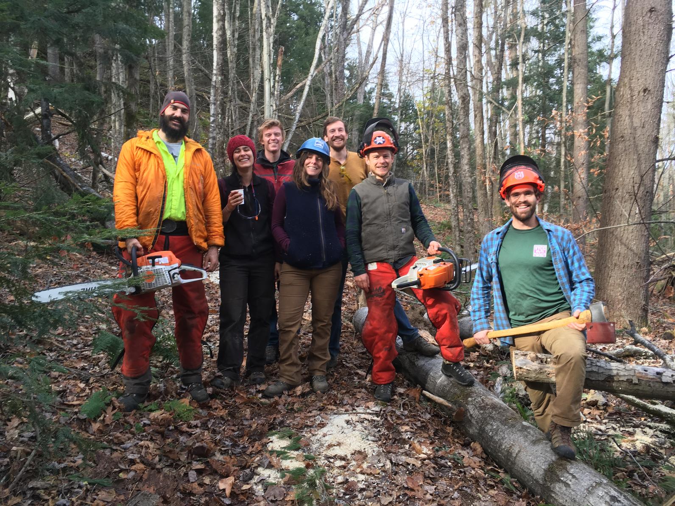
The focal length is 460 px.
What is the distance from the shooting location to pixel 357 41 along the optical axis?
28109 millimetres

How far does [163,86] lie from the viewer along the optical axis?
776 inches

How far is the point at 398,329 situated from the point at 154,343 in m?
2.47

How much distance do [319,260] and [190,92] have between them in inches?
604

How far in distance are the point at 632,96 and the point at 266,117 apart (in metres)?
6.96

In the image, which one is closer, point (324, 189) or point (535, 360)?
point (535, 360)

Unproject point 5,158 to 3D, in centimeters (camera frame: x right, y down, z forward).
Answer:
(-301, -86, 414)

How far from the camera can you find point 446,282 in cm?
395

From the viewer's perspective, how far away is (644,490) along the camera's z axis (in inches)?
132

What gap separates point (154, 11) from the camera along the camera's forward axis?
360 inches

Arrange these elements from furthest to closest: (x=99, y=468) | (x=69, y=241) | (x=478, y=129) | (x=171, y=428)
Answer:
(x=478, y=129)
(x=171, y=428)
(x=99, y=468)
(x=69, y=241)

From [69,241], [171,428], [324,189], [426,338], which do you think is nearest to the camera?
[69,241]

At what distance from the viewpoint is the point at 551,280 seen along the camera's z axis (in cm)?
344

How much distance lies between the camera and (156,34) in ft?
27.9

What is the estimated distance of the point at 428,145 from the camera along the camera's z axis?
28359 millimetres

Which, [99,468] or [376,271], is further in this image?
[376,271]

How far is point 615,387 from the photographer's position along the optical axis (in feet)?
11.1

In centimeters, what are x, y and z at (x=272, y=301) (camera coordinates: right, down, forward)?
(-68, 50, 478)

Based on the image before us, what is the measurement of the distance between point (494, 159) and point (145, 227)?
16.2 metres

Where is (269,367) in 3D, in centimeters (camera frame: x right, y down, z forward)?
(-76, 128, 512)

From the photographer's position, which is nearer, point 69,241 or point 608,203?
point 69,241

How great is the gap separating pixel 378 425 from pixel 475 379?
3.31 ft

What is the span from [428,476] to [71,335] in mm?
4292
